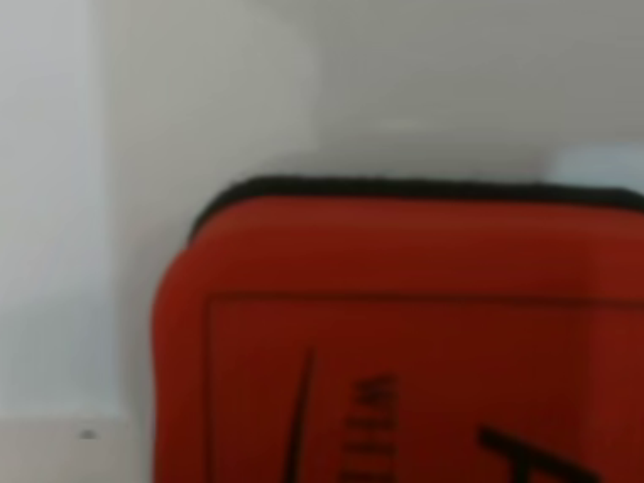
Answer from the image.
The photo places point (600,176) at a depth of 11.3 cm.
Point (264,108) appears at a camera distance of 11.4 cm.
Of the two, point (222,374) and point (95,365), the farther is point (95,365).
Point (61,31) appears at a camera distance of 11.3 cm.
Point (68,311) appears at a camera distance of 12.1 cm.
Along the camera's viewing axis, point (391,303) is 9.4 cm out.
